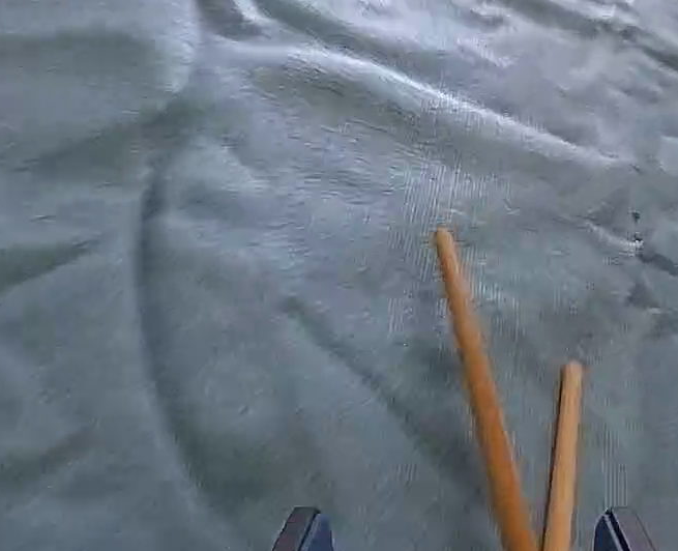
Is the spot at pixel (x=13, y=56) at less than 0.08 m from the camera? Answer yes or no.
no
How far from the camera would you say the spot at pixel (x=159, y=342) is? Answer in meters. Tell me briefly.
Around 0.152 m.
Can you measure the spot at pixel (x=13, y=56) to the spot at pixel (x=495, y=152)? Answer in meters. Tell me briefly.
Roughly 0.172 m in a straight line.
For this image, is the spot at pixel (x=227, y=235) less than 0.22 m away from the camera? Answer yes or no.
yes
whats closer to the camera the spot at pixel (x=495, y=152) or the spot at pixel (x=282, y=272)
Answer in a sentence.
The spot at pixel (x=282, y=272) is closer.
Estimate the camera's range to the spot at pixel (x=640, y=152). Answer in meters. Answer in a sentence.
The depth is 0.239 m.
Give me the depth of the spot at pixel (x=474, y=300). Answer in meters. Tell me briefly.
0.180 m or so.
